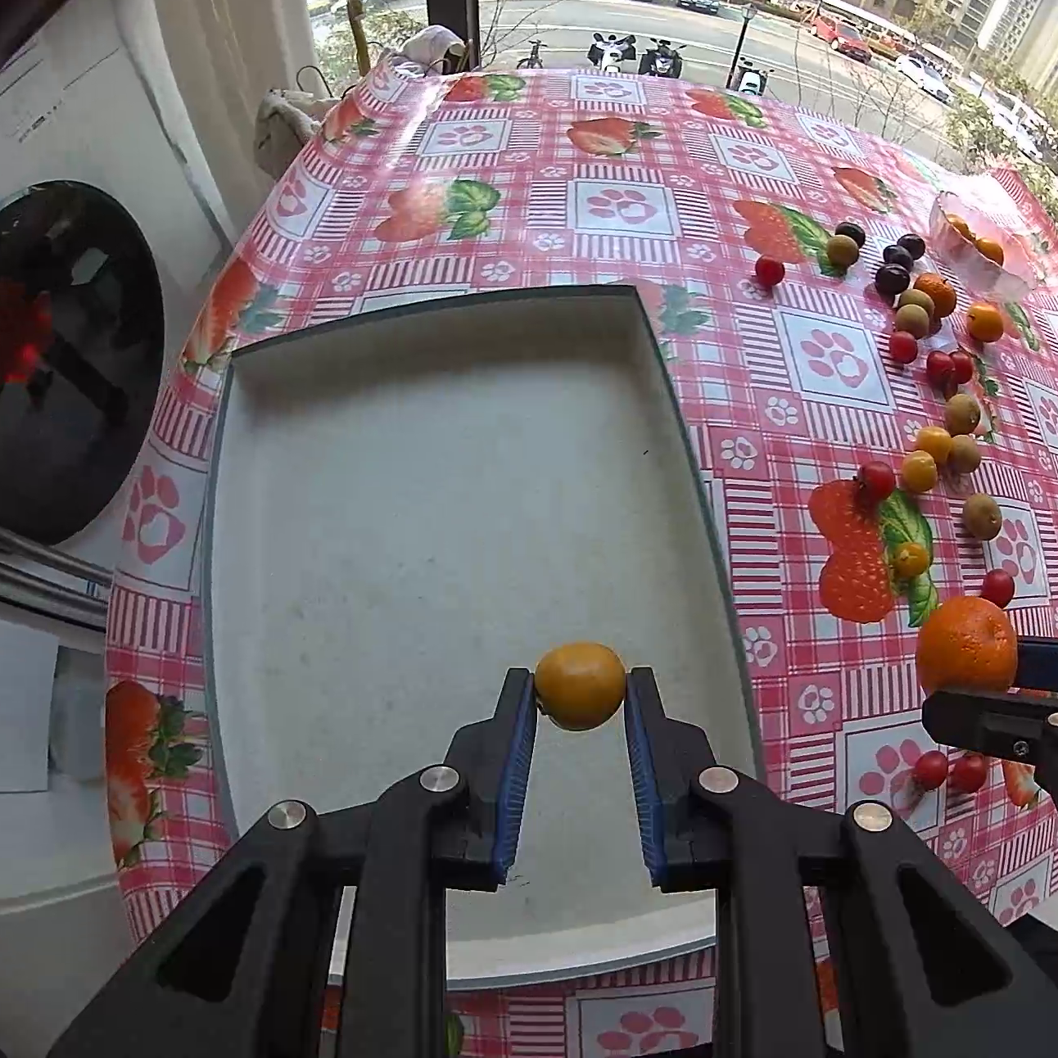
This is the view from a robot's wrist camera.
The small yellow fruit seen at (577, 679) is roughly 21 mm across.
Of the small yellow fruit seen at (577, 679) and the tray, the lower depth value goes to the small yellow fruit.
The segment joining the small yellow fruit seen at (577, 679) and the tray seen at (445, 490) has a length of 136 mm.
